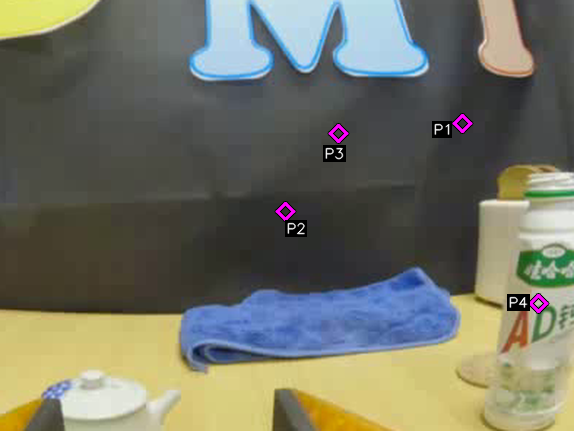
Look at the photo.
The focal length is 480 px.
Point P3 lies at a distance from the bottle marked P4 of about 45 centimeters.
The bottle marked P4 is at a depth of 27 centimeters.
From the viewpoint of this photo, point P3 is 67 centimeters away.
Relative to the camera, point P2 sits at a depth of 66 centimeters.
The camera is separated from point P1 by 71 centimeters.
